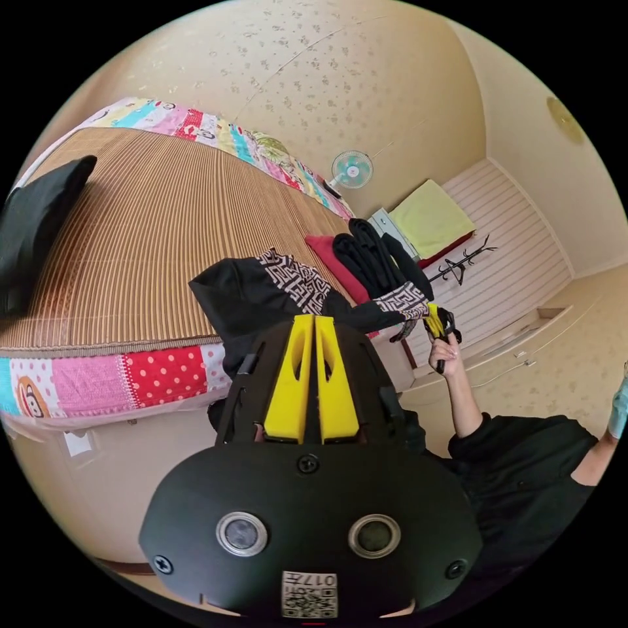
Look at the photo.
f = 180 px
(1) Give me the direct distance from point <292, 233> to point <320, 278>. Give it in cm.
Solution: 24.7
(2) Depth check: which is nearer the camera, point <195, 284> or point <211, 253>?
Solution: point <195, 284>
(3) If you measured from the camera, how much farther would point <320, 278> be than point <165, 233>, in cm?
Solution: 34.3
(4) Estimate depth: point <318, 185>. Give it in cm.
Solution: 155.2
